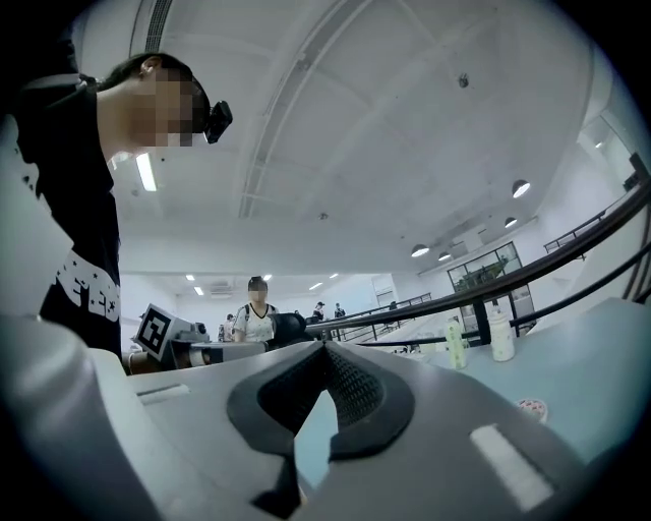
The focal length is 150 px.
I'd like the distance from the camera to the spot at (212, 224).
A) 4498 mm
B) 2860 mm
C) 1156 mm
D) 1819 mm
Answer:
B) 2860 mm
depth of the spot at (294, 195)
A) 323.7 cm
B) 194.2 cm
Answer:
A) 323.7 cm
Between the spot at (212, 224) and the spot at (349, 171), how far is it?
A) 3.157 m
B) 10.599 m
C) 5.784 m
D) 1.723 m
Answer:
A) 3.157 m
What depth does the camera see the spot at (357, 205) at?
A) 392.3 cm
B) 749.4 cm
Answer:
A) 392.3 cm
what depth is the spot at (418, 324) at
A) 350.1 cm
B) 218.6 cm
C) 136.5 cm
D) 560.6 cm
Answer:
D) 560.6 cm
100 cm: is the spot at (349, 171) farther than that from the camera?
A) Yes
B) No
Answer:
A) Yes
